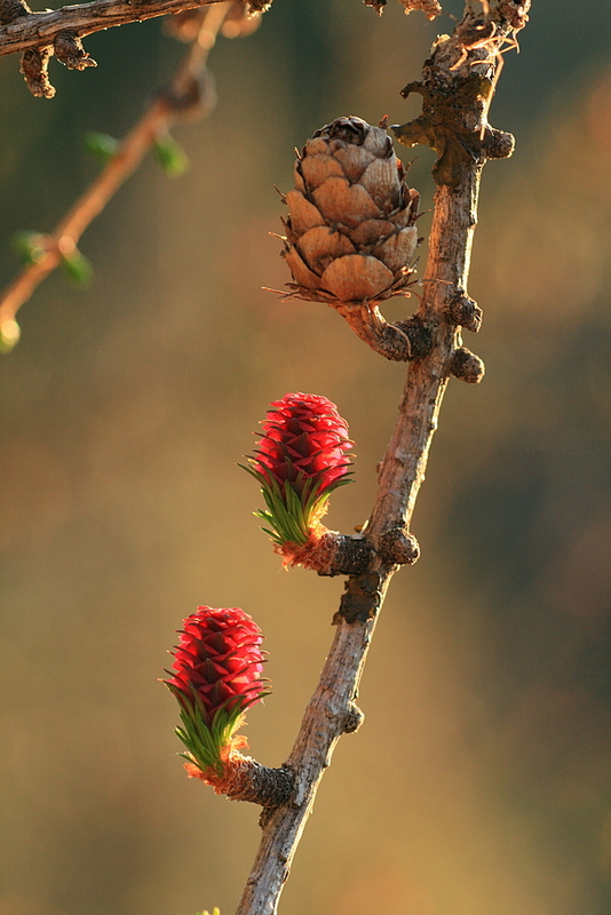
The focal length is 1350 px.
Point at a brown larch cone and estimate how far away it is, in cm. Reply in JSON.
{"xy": [349, 217], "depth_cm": 19.9}
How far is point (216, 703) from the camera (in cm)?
20.4
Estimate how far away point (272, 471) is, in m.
0.212
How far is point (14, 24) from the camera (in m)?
0.206
